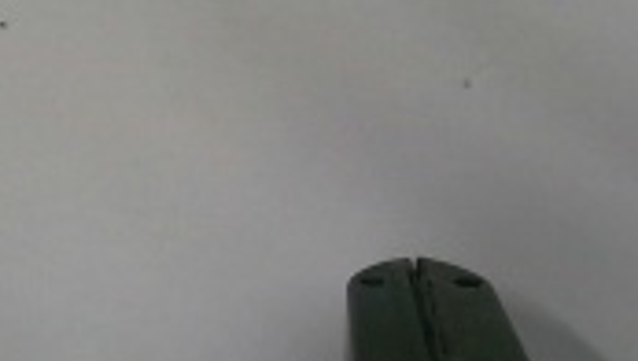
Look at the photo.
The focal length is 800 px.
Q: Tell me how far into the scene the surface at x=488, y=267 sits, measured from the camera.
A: 4.6 in
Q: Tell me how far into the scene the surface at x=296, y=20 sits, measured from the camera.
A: 5.3 in
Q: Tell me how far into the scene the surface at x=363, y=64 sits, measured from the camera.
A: 5.2 in
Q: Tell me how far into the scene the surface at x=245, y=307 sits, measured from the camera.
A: 4.6 in
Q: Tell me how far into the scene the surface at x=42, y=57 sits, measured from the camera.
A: 5.4 in
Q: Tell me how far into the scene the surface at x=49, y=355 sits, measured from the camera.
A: 4.6 in
